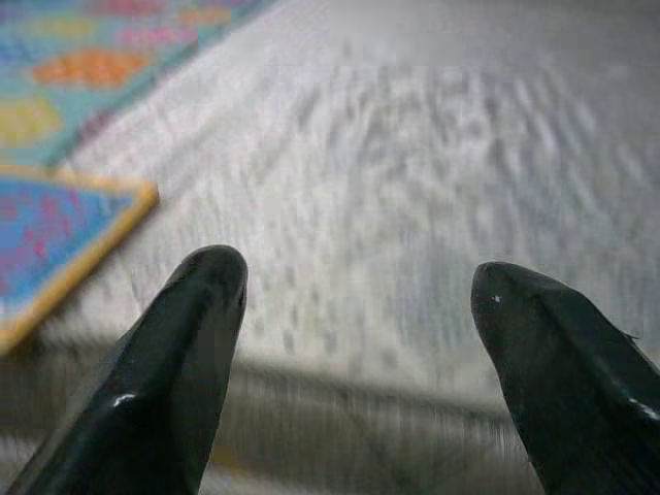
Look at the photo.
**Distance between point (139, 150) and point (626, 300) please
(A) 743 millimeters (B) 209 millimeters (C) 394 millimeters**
(C) 394 millimeters

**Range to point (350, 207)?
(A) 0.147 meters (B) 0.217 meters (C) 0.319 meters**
(C) 0.319 meters

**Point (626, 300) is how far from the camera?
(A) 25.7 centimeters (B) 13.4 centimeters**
(A) 25.7 centimeters

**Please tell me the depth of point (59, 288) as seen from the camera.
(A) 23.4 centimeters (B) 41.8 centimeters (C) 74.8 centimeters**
(A) 23.4 centimeters

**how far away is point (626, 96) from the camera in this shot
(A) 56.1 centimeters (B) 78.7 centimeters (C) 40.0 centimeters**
(A) 56.1 centimeters

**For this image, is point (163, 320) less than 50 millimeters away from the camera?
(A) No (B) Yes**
(A) No

